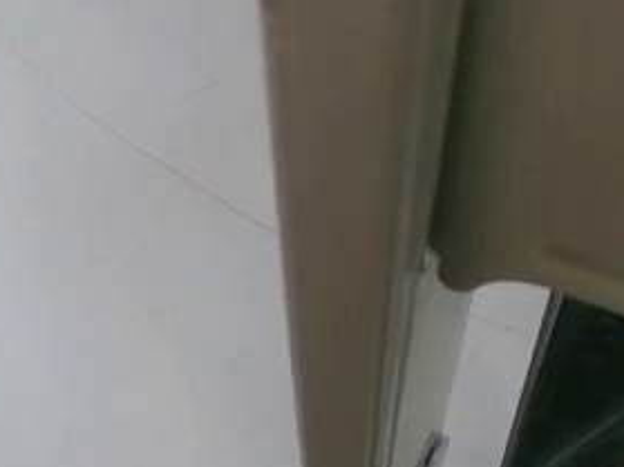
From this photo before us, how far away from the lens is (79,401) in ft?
0.956

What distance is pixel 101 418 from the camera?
285 mm

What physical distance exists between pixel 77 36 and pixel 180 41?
4.8cm

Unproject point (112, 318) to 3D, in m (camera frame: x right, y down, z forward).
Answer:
(-0.064, 0.028, 0.284)

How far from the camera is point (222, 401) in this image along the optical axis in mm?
253

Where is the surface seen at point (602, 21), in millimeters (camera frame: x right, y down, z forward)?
(20, -15, 61)

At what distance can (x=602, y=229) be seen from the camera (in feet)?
0.238

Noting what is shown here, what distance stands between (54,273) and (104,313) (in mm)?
29

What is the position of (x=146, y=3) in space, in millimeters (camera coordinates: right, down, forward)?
(-51, -72, 285)

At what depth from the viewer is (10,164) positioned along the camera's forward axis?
1.058ft

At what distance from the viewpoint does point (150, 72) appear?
0.925 feet

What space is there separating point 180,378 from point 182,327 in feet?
0.051

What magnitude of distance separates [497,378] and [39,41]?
0.207 metres

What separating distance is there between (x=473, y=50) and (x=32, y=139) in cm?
27.4

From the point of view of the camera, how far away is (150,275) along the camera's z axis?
276 mm

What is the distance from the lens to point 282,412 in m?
0.239

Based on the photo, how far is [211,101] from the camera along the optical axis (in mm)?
265

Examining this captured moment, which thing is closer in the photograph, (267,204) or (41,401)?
(267,204)

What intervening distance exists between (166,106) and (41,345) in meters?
0.096
